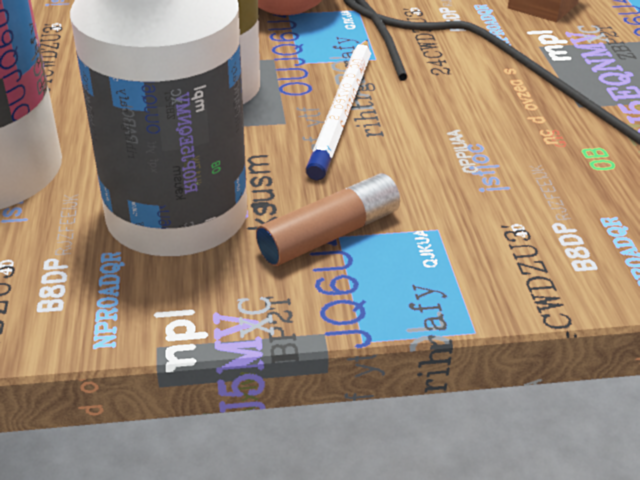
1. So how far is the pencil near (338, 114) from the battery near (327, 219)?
9.4 cm
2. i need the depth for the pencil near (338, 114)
About 45.7 cm.
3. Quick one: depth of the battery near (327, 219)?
Somewhere near 38.1 cm.
